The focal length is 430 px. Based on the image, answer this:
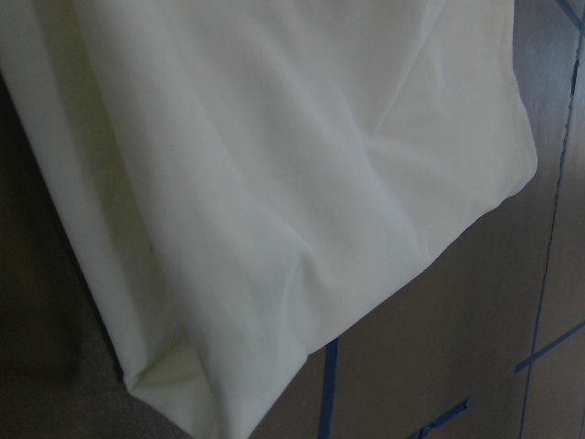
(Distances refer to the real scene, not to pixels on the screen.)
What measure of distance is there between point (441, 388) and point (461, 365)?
1.35 inches

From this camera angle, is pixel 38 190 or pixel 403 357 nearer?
pixel 38 190

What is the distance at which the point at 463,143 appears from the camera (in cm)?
31.7

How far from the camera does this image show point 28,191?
131mm

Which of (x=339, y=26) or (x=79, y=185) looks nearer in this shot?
(x=79, y=185)

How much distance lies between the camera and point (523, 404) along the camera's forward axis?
54.1 centimetres

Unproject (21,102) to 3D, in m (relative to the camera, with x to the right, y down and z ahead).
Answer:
(-0.080, -0.035, 0.125)

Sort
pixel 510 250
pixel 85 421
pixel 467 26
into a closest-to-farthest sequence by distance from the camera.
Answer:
pixel 85 421 → pixel 467 26 → pixel 510 250

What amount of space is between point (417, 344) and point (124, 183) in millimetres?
258

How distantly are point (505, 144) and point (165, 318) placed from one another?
32.8cm

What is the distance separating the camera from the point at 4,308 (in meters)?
0.131

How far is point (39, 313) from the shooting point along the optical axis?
138mm

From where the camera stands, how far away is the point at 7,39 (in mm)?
121

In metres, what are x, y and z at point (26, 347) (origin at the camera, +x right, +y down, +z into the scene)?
(-0.086, 0.040, 0.137)

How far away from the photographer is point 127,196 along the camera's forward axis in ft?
0.492

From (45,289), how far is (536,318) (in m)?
0.551

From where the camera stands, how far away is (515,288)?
1.493ft

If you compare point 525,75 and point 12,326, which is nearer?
point 12,326

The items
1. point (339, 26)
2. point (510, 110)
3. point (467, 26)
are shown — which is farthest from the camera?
point (510, 110)

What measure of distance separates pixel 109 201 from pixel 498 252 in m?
0.369

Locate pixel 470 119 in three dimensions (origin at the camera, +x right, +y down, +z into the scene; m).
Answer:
(0.134, -0.077, 0.320)

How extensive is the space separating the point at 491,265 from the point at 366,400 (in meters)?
0.193

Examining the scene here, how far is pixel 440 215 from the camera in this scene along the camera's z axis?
0.306m
